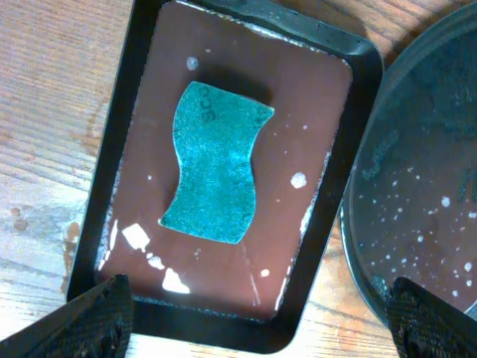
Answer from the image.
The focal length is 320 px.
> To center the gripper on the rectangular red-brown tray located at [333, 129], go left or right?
From what I can see, right.
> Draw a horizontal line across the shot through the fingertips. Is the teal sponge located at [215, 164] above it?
Yes.
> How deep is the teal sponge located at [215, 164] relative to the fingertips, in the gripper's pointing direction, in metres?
Something like 0.160 metres.
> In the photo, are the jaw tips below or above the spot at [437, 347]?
In the photo, the jaw tips are above the spot at [437, 347].
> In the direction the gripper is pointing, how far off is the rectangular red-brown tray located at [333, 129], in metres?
0.209 metres.
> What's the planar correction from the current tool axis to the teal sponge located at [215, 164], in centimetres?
It's 3.5 centimetres left and 2.8 centimetres down in the gripper's frame.
